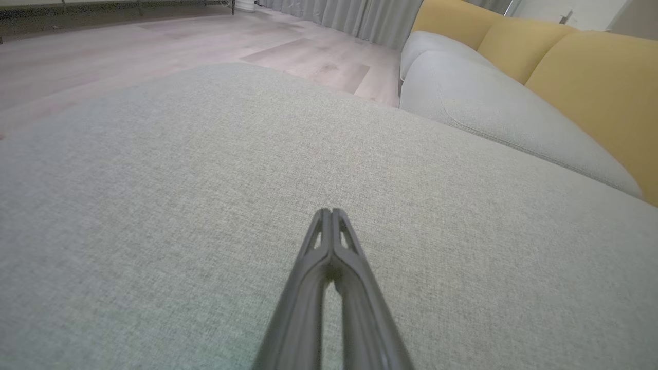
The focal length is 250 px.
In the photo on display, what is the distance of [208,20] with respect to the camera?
1981 mm

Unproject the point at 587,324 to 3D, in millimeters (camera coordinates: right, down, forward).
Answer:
(175, 86, 159)

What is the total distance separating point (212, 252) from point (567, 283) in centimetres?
25.0

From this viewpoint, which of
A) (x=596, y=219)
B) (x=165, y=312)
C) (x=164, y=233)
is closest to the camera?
(x=165, y=312)

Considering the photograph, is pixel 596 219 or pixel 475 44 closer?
pixel 596 219

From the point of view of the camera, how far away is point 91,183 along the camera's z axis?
0.522ft

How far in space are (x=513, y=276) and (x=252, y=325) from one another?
177 millimetres

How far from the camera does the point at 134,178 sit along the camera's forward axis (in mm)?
169

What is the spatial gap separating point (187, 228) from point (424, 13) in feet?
9.435

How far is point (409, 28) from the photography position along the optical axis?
2.989 meters

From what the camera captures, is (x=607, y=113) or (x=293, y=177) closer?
(x=293, y=177)

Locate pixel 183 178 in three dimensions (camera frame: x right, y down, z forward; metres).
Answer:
(-0.103, -0.013, 0.177)

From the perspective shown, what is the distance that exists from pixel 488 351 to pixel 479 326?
0.043 feet

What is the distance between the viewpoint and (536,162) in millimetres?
348

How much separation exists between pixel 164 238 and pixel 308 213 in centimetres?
8.8

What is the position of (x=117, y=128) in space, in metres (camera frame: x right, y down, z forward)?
(-0.179, -0.058, 0.207)

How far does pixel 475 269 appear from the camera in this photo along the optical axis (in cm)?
17.3

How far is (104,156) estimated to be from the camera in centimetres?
17.9

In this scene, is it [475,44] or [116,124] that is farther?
[475,44]

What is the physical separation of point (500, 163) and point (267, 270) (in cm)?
30.6

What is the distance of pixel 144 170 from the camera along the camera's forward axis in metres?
0.175

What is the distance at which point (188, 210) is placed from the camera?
0.159 meters

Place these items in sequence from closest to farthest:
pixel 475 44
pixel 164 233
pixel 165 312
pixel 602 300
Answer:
pixel 165 312, pixel 164 233, pixel 602 300, pixel 475 44
